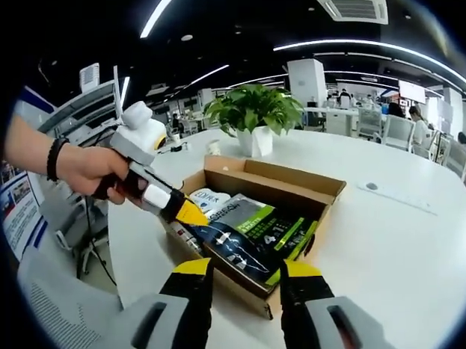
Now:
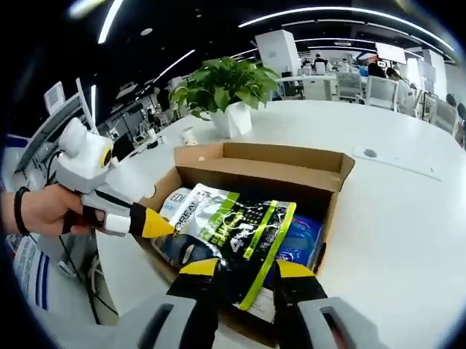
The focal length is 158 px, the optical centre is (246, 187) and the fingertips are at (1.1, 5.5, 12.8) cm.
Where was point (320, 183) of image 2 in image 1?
[318, 198]
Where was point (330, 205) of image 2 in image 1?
[322, 213]
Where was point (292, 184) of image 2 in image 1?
[295, 195]
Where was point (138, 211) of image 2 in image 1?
[178, 193]
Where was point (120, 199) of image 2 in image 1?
[160, 179]
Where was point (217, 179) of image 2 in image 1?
[238, 185]
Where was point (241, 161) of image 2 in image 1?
[258, 177]
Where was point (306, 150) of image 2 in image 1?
[314, 176]
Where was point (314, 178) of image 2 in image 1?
[315, 195]
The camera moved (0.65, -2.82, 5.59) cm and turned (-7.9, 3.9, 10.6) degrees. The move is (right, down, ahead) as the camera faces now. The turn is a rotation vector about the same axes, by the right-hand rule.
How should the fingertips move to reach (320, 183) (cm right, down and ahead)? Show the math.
Match in image 1: (318, 198)
Lens distortion: small
Without the rotation = (318, 198) rotated by (7.9, -3.9, -10.6) degrees = (305, 164)
Disparity in y = 164 − 183 = -19 px
Pixels from centre = 164 − 187 = -23 px
Depth = (focal length × move down − pixels from centre × move ahead) ÷ disparity = (158 × (-2.82) − (-23) × 5.59) ÷ (-19) = (-445.56 − (-128.57)) ÷ (-19) = -316.99 ÷ (-19) = 16.7 cm
Right of the camera ≈ 8.5 cm
Down from the camera ≈ -0.4 cm
Offset = (right, down, depth) − fingertips = (8.5, -0.4, 16.7) − (1.1, 5.5, 12.8) = (7.4, -5.9, 3.9) cm
Would the fingertips close on that exact spot? no
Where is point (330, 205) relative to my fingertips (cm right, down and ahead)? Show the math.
Match in image 1: (322, 213)
Lens distortion: significant, but it mostly cancels in the depth
Without the rotation = (322, 213) rotated by (7.9, -3.9, -10.6) degrees = (310, 178)
Disparity in y = 178 − 205 = -27 px
Pixels from centre = 178 − 187 = -9 px
Depth = (focal length × move down − pixels from centre × move ahead) ÷ disparity = (158 × (-2.82) − (-9) × 5.59) ÷ (-27) = (-445.56 − (-50.31)) ÷ (-27) = -395.25 ÷ (-27) = 14.6 cm
Right of the camera ≈ 8.6 cm
Down from the camera ≈ 1.9 cm
Offset = (right, down, depth) − fingertips = (8.6, 1.9, 14.6) − (1.1, 5.5, 12.8) = (7.5, -3.6, 1.8) cm
Would the fingertips close on that exact spot? no
